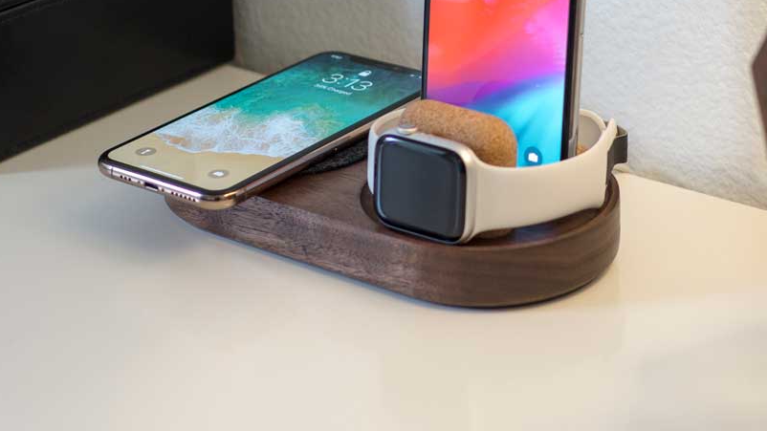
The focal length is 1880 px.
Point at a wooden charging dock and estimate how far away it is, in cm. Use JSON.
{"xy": [406, 259], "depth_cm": 69.3}
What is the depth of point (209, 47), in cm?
91.9
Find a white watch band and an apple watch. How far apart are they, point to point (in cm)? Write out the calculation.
White watch band: pixel (528, 182), depth ≈ 68.5 cm
Apple watch: pixel (480, 187), depth ≈ 67.8 cm
Gap across the image ≈ 1.8 cm
Depth gap = 68.5 - 67.8 = 0.7 cm
Distance = sqrt(gap across the image^2 + depth gap^2) = sqrt(1.8^2 + 0.7^2) = 1.9 cm
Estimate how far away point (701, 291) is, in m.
0.71
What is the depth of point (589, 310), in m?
0.70
